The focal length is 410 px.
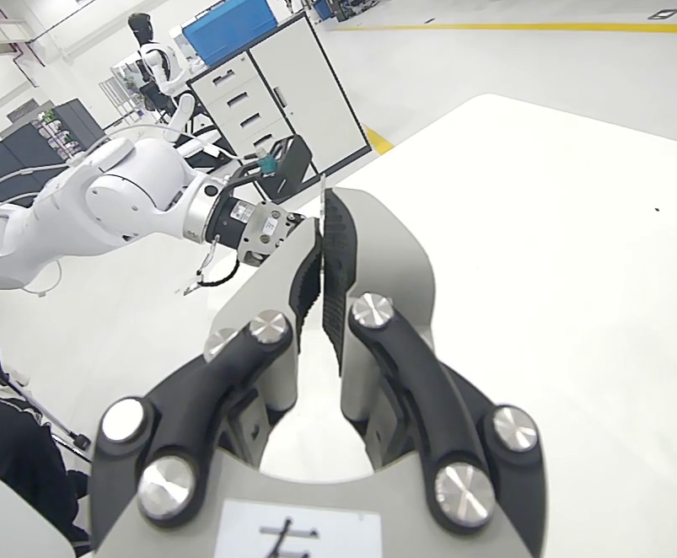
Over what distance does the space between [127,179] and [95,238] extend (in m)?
0.085

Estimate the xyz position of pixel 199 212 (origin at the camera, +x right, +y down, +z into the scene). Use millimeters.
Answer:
(-147, -70, 418)

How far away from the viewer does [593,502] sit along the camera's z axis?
0.264 m

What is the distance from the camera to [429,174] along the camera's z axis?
0.600 meters

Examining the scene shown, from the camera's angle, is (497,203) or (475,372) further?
(497,203)

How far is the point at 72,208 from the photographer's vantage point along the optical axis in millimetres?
404

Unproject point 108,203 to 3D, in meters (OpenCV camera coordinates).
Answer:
(-0.243, -0.078, 0.402)

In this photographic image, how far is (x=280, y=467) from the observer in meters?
0.381

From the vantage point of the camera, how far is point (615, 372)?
0.307 metres

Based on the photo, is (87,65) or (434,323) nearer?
(434,323)

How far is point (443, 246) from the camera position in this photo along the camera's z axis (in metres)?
0.479

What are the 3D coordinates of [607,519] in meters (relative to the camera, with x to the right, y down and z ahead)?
(0.150, 0.134, 0.255)

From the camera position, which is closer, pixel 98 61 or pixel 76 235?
pixel 76 235

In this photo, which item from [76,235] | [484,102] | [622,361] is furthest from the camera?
[484,102]

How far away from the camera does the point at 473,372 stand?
35.7 centimetres

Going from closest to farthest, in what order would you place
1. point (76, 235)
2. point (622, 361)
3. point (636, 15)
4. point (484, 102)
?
point (622, 361) → point (76, 235) → point (484, 102) → point (636, 15)

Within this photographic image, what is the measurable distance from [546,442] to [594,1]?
3.450 metres

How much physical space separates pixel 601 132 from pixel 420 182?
222 millimetres

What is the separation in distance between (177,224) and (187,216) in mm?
15

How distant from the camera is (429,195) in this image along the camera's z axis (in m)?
0.563

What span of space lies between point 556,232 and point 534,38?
9.757 ft

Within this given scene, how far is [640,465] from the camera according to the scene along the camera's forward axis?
0.871 feet

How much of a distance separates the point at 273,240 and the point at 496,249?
233 millimetres
